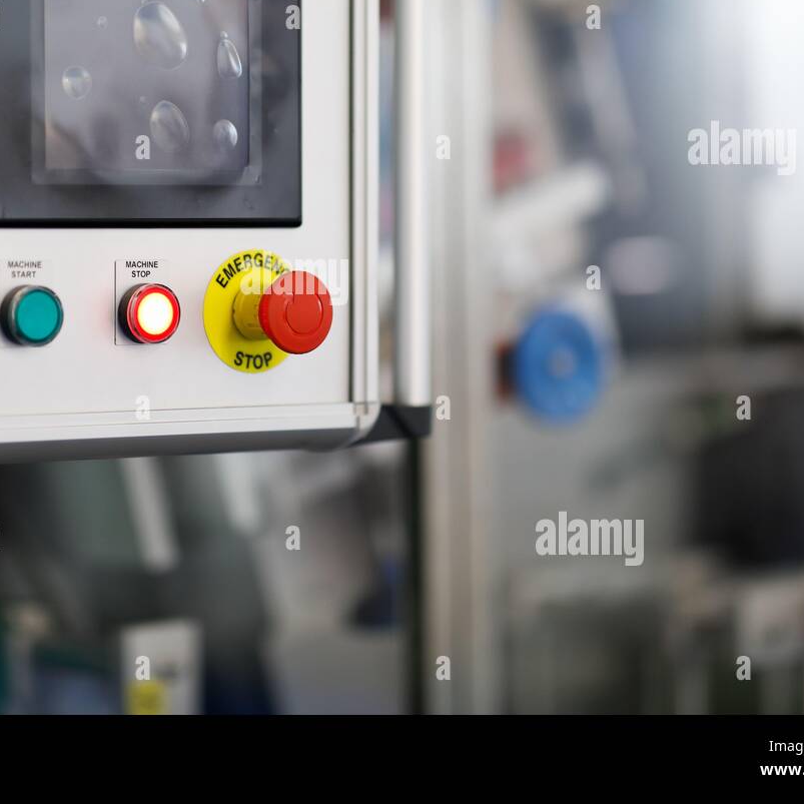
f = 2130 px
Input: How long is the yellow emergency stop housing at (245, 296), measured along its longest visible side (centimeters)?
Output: 6cm.
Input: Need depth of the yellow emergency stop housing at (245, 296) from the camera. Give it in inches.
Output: 44in.
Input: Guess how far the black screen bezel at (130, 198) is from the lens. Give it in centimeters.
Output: 110cm.
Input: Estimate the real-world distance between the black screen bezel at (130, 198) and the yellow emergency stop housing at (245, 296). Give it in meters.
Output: 0.08m.
